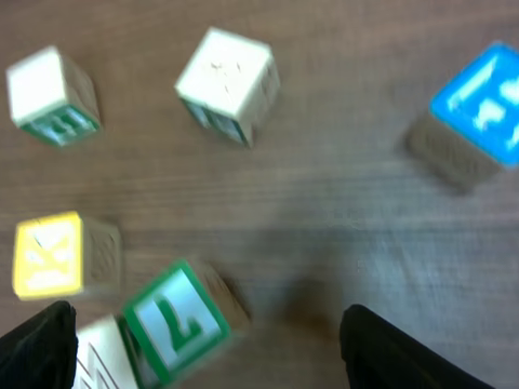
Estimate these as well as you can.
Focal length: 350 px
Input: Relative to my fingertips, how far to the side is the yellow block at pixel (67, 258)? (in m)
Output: Best guess: 0.057 metres left.
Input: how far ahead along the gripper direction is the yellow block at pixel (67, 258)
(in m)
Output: Around 0.039 metres forward.
